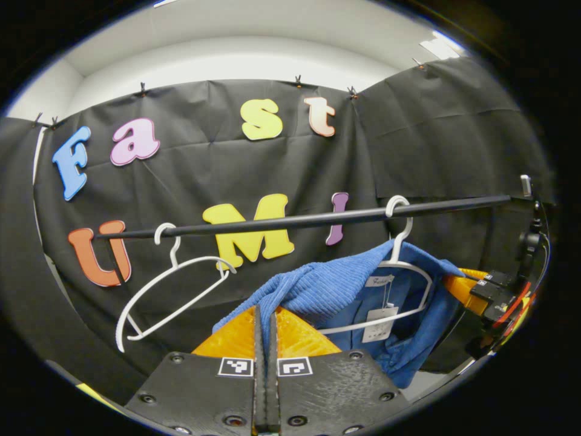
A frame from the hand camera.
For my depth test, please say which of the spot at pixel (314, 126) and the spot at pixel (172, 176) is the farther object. the spot at pixel (314, 126)
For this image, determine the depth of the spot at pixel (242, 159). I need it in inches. about 27 inches
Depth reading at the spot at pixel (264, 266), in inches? about 30 inches
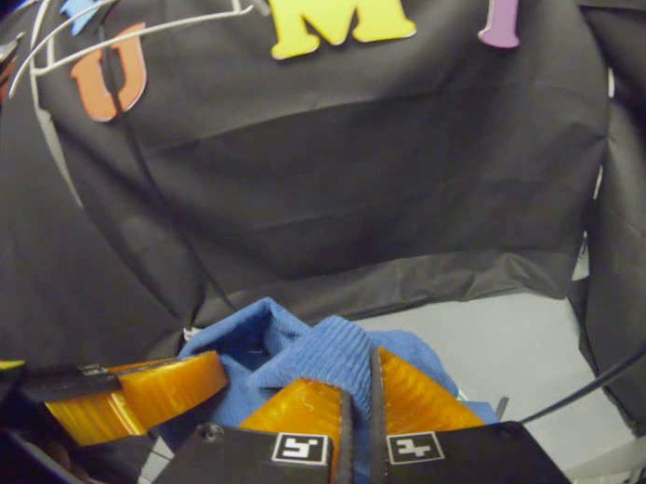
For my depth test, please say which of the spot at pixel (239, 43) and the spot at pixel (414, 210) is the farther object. the spot at pixel (414, 210)
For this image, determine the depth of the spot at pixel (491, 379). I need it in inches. about 30 inches
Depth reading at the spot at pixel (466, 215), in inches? about 34 inches
